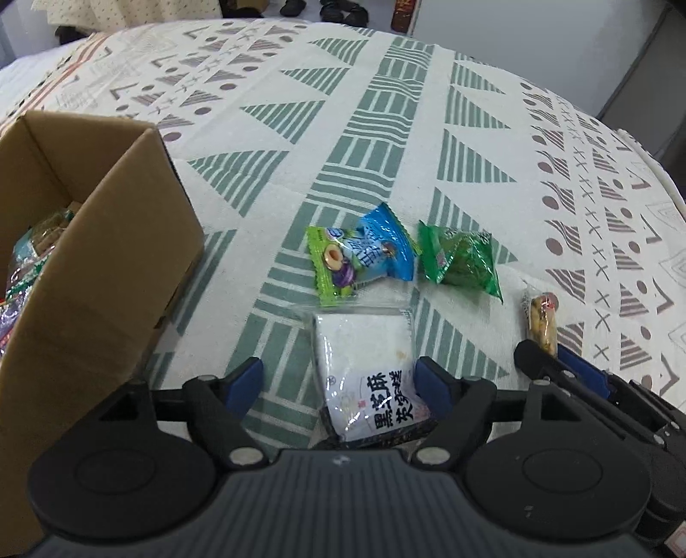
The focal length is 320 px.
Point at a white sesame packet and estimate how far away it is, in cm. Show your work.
Pixel: (369, 369)
Endpoints: (356, 313), (381, 435)
Apparent size = sqrt((381 - 356)^2 + (435 - 313)^2) = 125 px
Physical size ≈ 5.5 cm
Depth = focal length * physical size / apparent size = 320 * 5.5 / 125 = 14.1 cm
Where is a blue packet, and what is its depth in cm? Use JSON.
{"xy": [369, 258], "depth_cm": 16.7}
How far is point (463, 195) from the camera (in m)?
0.218
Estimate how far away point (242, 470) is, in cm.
5.5
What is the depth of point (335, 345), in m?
0.137
